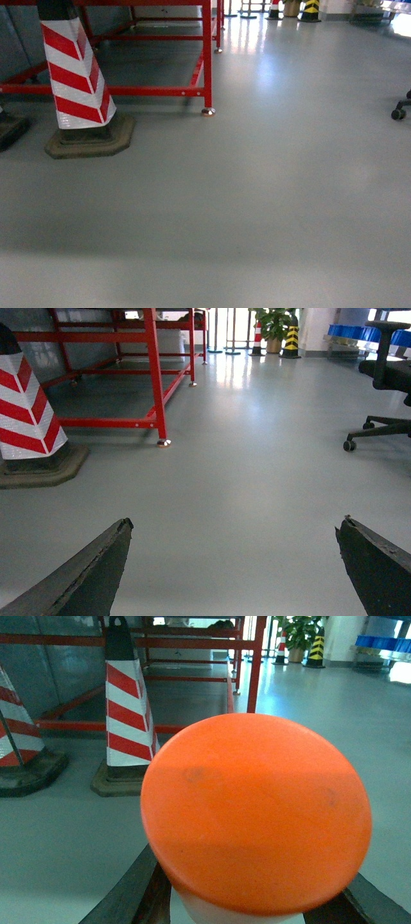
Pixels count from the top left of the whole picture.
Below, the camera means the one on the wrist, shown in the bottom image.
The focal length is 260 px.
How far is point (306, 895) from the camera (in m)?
0.063
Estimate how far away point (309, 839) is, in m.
0.069
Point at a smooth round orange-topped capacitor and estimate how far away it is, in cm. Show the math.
Pixel: (257, 808)
Endpoints: (208, 718), (305, 911)
Size in the image = sqrt((305 - 208)**2 + (911 - 718)**2) = 216 px
True size ~ 5.6 cm
Distance from the camera = focal length * true size / size in the image = 260 * 5.6 / 216 = 6.7 cm
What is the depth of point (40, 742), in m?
1.200
